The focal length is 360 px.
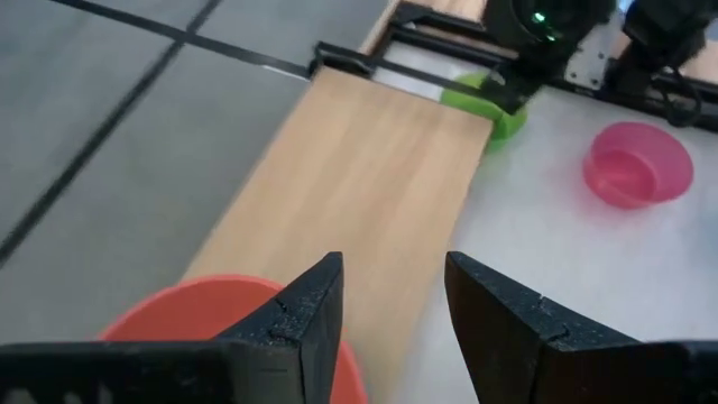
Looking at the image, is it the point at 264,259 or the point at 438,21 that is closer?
the point at 264,259

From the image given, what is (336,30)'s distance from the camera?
185.1cm

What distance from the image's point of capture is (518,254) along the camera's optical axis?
46.0cm

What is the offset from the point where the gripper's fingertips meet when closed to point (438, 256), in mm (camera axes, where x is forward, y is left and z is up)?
(201, -55, -24)

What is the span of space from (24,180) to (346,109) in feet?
6.365

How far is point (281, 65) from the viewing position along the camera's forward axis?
1.779 metres

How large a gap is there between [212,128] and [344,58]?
1.442 m

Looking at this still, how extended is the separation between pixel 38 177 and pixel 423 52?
1847 millimetres

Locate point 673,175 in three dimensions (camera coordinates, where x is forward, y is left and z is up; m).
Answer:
(0.468, -0.406, 0.040)

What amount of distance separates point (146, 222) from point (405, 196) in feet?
4.793

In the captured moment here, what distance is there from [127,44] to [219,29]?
502 mm

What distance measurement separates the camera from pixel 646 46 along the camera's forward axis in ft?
1.498

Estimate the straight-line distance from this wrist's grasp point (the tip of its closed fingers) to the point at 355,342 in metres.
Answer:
0.197

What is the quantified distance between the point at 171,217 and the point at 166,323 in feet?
4.720

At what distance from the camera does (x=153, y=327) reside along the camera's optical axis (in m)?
0.193

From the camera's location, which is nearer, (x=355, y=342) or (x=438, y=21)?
(x=355, y=342)

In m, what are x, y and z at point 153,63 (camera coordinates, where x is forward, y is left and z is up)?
(1.851, 1.076, 0.734)

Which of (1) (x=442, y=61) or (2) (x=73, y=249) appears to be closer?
(1) (x=442, y=61)

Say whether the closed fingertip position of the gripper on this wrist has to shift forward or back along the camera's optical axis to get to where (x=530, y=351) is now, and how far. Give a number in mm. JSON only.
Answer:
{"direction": "back", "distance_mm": 47}

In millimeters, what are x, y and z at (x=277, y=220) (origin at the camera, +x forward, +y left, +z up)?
(335, 78, -13)

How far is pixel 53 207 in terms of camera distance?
5.043 feet

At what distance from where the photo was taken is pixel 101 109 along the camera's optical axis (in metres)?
1.746

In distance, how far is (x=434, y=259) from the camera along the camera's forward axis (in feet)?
1.016

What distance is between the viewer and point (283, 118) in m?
1.642

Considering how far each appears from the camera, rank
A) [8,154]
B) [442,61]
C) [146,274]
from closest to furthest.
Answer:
[442,61] < [146,274] < [8,154]

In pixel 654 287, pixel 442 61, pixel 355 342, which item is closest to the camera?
pixel 355 342

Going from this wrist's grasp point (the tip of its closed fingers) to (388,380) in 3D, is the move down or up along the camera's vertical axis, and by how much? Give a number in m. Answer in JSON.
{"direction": "down", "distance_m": 0.113}
